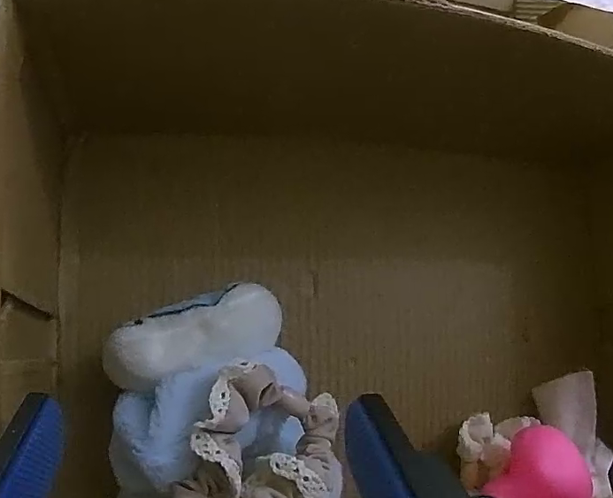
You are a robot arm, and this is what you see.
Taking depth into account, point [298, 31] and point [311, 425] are 13 centimetres apart.
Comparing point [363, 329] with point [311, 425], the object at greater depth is point [363, 329].
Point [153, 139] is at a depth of 22 centimetres.
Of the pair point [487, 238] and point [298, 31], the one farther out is point [487, 238].
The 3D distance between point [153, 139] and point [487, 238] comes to 16 centimetres.
